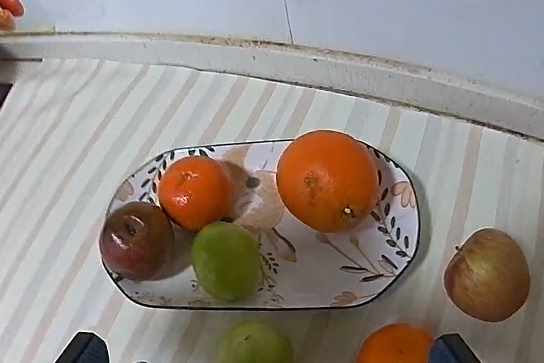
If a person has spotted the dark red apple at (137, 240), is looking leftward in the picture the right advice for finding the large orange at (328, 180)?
No
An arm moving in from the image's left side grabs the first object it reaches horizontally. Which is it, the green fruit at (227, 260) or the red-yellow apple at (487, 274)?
The green fruit
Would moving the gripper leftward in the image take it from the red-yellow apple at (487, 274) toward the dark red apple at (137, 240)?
Yes
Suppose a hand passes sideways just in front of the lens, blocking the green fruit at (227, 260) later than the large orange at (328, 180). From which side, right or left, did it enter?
Right
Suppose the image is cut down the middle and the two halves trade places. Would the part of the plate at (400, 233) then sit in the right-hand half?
No
